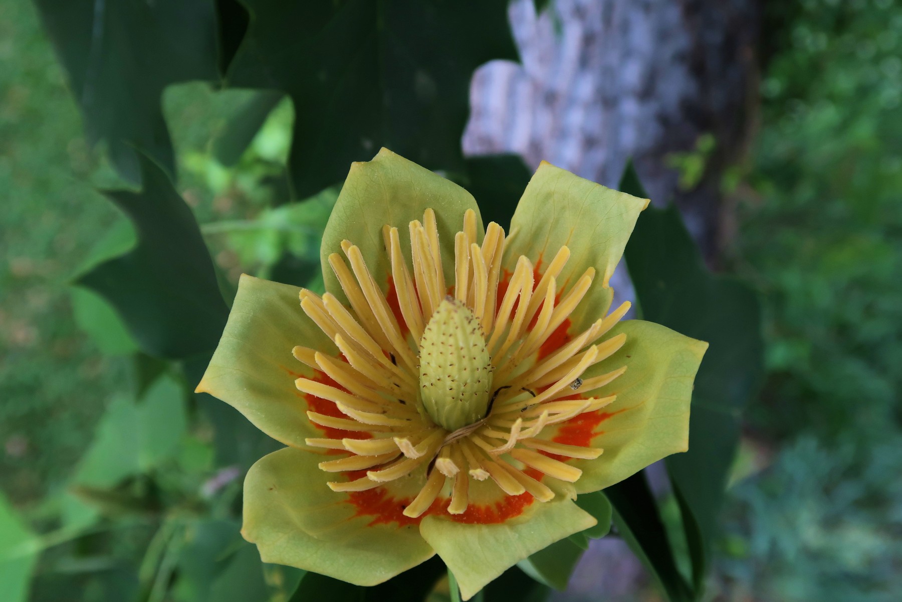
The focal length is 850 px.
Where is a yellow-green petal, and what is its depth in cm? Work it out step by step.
Position in the image: (321, 523)
Opposite edges: (245, 482), (411, 567)
Span in pixels = sqrt((411 - 245)^2 + (567 - 482)^2) = 186 px
True span ≈ 2.8 cm
Distance from the camera = focal length * true span / span in pixels = 850 * 2.8 / 186 = 12.8 cm
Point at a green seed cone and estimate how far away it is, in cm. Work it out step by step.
Position in the image: (454, 366)
Opposite edges: (451, 297), (456, 429)
Span in pixels = sqrt((456 - 451)^2 + (429 - 297)^2) = 132 px
True span ≈ 2.3 cm
Distance from the camera = focal length * true span / span in pixels = 850 * 2.3 / 132 = 14.8 cm
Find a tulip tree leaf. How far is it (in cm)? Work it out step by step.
Position in the image: (718, 372)
Opposite edges: (631, 170), (700, 586)
Span in pixels = sqrt((700 - 631)^2 + (586 - 170)^2) = 422 px
True span ≈ 9.8 cm
Distance from the camera = focal length * true span / span in pixels = 850 * 9.8 / 422 = 19.7 cm
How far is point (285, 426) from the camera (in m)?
0.134
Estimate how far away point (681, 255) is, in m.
0.198
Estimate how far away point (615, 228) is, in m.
0.140
